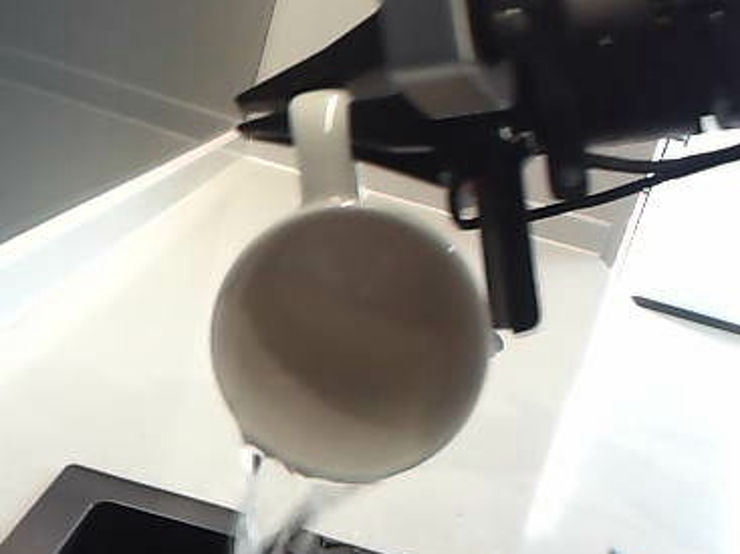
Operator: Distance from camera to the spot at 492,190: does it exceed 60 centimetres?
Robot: No
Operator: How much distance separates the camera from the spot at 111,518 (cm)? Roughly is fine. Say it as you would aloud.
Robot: Forty-six centimetres
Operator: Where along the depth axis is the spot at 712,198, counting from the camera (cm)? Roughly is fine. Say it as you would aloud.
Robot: Three hundred sixty-six centimetres
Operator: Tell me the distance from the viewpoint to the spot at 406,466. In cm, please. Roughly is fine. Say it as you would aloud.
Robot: Thirty centimetres
